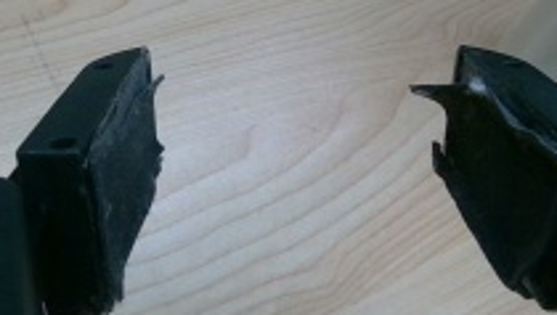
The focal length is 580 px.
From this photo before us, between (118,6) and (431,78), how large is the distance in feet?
0.541

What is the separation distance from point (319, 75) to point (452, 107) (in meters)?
0.176

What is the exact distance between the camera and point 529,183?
0.086 m

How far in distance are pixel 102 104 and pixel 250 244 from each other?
14.2 centimetres

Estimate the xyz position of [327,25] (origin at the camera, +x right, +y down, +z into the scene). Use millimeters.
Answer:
(26, -72, 306)

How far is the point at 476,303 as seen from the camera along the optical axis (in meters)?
0.235

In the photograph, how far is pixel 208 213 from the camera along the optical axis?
0.737 feet

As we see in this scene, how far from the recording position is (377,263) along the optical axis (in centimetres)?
23.2

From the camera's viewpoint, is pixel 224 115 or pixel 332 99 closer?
pixel 224 115

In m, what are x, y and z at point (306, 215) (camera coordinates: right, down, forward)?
(0.011, 0.023, 0.236)

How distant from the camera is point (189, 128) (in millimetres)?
244

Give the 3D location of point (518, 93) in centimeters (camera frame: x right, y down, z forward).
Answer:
(3.8, -1.0, 9.1)

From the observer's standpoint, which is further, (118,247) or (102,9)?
(102,9)

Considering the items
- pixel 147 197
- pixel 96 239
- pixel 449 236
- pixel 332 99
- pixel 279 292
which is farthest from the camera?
pixel 332 99

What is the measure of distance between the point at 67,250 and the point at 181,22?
213 millimetres

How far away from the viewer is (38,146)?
0.251 feet

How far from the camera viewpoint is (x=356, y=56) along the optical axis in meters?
0.298

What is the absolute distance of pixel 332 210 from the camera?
24.1 centimetres

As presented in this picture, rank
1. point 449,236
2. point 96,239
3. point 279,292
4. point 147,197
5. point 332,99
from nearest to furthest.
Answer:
point 96,239 < point 147,197 < point 279,292 < point 449,236 < point 332,99

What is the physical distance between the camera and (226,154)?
9.53 inches

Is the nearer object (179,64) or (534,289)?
(534,289)
